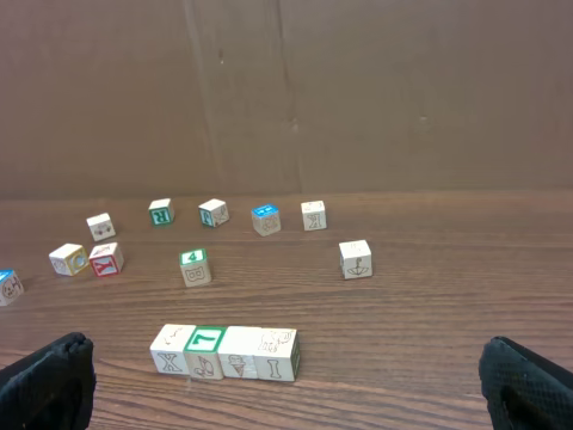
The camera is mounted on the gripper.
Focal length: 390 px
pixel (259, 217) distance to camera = 0.517 metres
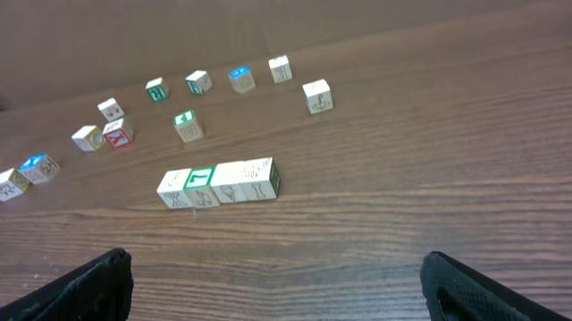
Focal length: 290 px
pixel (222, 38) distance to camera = 0.569 metres
